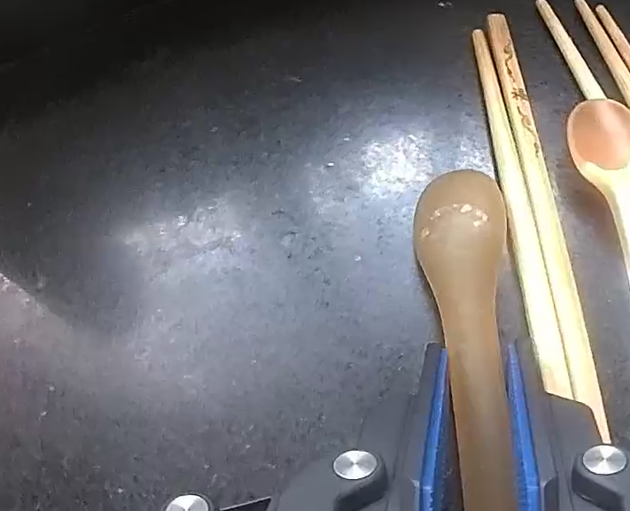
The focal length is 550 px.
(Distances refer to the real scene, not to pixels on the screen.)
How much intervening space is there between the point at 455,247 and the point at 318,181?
0.155ft

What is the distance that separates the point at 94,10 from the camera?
8.37 inches

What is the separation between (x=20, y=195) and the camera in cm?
17.9

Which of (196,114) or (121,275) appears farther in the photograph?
(196,114)

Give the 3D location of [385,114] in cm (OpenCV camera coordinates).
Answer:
(2.1, -4.4, 16.6)

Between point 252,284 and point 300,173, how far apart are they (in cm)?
3.7

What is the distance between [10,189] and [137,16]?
91 millimetres

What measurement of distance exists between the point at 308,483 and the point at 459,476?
5.1 centimetres

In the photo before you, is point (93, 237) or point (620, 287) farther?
point (93, 237)

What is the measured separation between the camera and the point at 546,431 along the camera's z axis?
0.276 feet

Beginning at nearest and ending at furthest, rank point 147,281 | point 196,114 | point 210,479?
point 210,479 → point 147,281 → point 196,114

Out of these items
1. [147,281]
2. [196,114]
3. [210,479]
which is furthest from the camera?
[196,114]

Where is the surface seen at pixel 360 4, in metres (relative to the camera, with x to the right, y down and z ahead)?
(0.013, -0.095, 0.192)

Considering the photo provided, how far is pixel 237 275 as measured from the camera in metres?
0.149

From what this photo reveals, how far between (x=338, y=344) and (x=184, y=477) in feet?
0.176

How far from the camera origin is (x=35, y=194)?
17.8 centimetres

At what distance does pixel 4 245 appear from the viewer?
0.171 metres

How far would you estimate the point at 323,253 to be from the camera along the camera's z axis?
0.148 metres

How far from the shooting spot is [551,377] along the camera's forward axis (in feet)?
0.384

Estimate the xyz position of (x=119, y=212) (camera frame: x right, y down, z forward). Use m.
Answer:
(-0.064, -0.012, 0.167)

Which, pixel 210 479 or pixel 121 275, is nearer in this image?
pixel 210 479

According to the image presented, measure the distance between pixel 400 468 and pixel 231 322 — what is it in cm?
7.1

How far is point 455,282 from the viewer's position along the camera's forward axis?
12.9 cm
